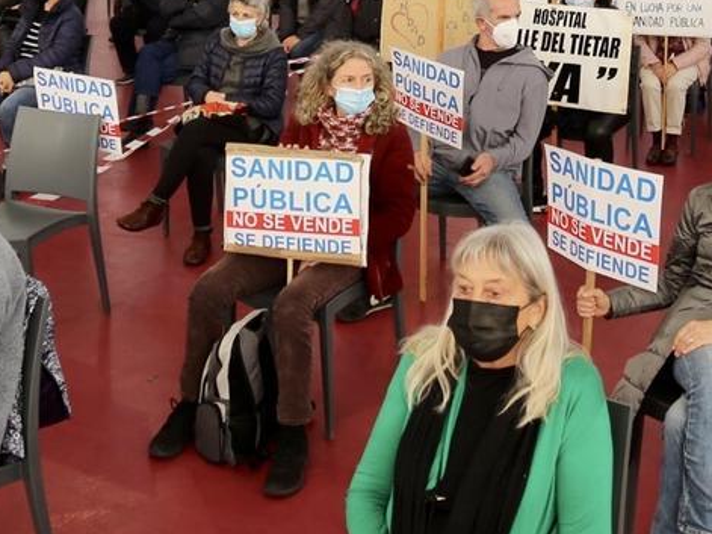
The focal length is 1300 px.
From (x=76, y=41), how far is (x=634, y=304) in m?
4.46

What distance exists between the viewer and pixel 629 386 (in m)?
3.55

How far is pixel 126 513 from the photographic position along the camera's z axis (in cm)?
389

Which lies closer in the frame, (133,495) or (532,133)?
(133,495)

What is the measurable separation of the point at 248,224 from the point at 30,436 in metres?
1.38

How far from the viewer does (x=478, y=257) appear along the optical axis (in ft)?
8.52

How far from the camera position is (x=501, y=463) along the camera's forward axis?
2521 mm

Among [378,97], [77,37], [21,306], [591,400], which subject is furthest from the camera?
[77,37]

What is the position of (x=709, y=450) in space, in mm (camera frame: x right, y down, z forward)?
(859, 447, 3353)

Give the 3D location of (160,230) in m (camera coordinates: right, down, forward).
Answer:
(-1.02, -0.19, 6.78)

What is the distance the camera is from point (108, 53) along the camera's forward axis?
41.4ft

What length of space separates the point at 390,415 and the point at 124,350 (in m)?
2.69

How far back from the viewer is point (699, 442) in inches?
132

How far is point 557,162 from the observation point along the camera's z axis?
3.99m

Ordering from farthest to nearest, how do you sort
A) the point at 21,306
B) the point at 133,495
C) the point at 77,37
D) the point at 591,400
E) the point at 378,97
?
the point at 77,37, the point at 378,97, the point at 133,495, the point at 21,306, the point at 591,400

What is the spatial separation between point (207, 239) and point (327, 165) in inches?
89.5

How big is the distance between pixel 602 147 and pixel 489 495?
15.4ft

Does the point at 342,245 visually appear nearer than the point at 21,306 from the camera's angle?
No

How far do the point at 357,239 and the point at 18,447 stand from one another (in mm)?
1465

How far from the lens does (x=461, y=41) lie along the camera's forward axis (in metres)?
7.64

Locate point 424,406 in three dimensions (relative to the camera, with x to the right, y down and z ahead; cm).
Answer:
(13, 28, 264)

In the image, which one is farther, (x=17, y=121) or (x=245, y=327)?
(x=17, y=121)

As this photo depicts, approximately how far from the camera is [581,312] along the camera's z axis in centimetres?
367
